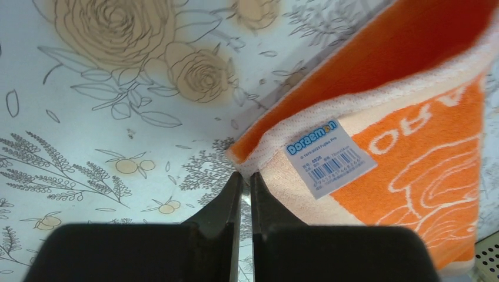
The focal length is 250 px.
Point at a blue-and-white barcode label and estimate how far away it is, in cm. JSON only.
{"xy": [329, 155], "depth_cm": 13.9}
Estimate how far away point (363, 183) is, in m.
0.211
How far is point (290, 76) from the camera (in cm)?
13.7
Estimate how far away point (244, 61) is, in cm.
12.3
